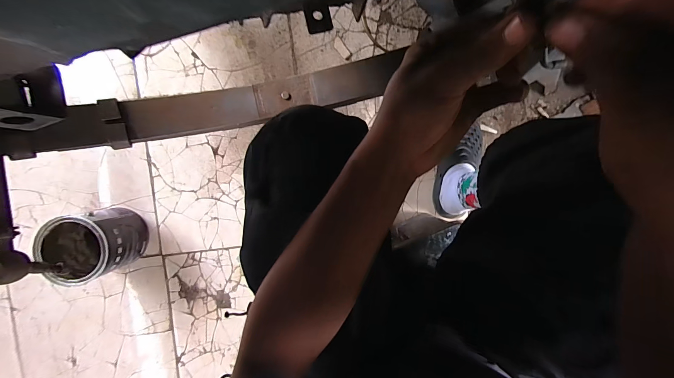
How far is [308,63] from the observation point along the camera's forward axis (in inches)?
30.44

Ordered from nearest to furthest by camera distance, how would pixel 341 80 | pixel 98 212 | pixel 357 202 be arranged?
pixel 357 202
pixel 341 80
pixel 98 212

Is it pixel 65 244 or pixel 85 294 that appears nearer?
pixel 65 244

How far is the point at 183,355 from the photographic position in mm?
768

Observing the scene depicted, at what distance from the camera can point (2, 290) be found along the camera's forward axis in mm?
692

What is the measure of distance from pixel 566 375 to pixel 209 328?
743mm

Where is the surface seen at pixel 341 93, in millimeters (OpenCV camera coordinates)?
(8, -165, 524)

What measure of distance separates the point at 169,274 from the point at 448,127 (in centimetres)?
79.9

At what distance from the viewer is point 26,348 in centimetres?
71.1

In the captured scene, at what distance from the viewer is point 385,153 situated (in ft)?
0.76

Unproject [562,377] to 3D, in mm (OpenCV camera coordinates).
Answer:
(269, 226, 361)

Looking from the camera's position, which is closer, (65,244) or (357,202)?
(357,202)

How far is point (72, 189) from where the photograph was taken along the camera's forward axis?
0.75m

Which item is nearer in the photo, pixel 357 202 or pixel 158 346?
pixel 357 202

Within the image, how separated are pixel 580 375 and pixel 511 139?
1.053 ft

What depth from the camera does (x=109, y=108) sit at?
0.45m

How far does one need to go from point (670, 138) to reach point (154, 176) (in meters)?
0.88

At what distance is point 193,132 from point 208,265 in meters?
0.41

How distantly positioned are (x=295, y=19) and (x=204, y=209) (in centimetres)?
53.6

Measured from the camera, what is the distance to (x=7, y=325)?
2.329 ft

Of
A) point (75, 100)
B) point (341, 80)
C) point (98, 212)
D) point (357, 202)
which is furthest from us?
point (75, 100)

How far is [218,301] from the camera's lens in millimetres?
787

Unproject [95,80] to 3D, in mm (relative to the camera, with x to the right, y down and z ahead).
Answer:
(-624, -280, 781)
